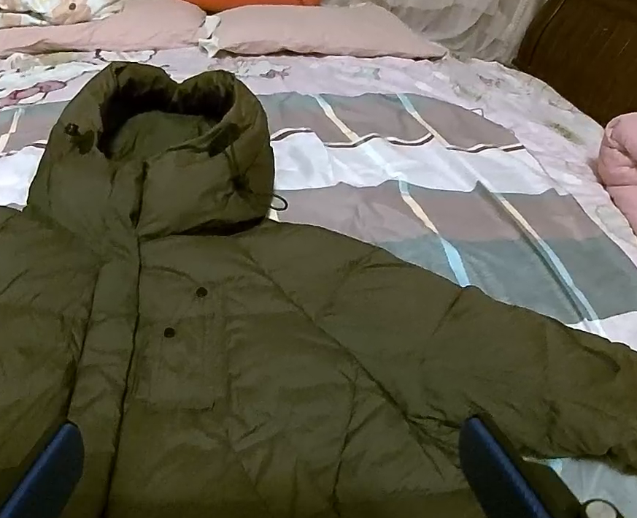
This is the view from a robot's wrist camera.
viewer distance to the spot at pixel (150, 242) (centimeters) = 45.2
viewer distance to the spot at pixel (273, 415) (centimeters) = 34.4
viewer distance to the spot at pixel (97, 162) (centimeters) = 47.3
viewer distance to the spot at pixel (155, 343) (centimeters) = 38.1
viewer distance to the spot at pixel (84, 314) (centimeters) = 38.3
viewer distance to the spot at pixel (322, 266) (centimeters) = 48.6
